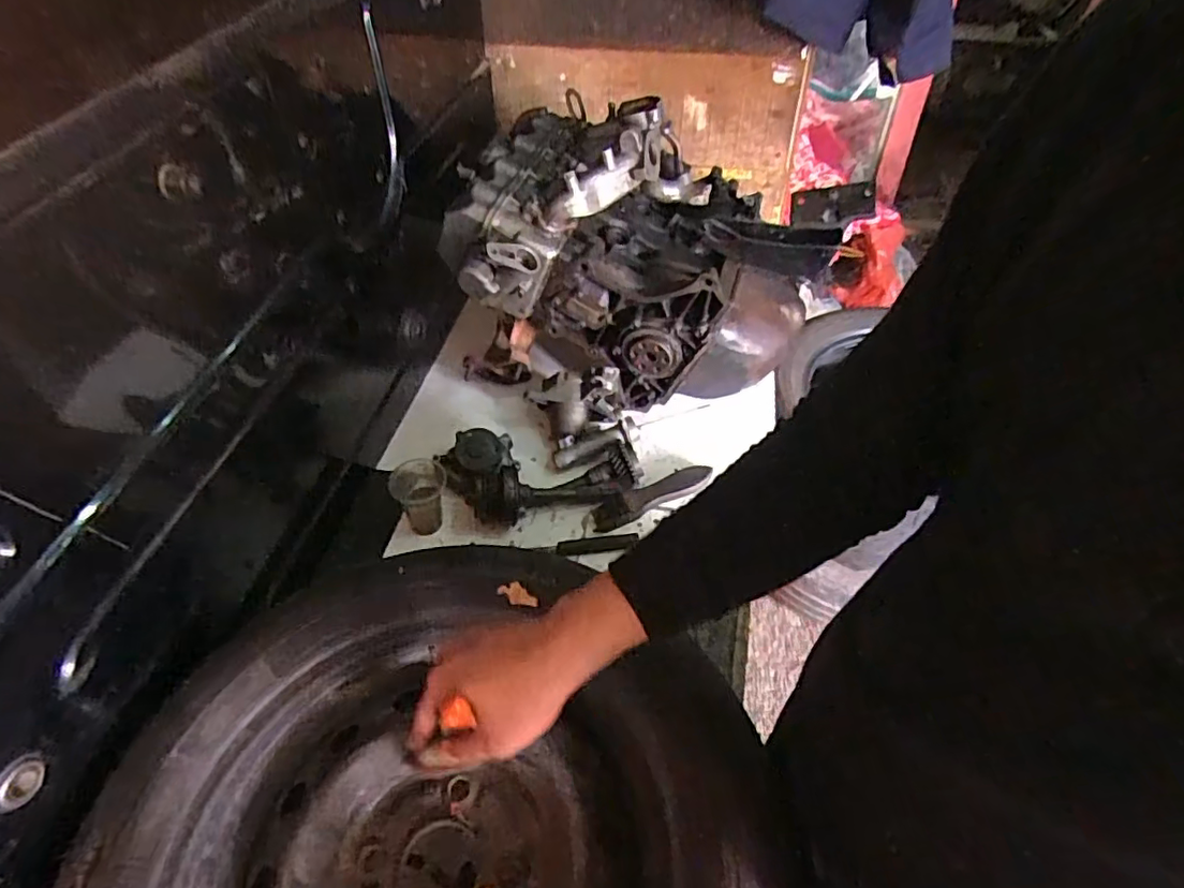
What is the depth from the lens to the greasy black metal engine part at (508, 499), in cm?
87.9
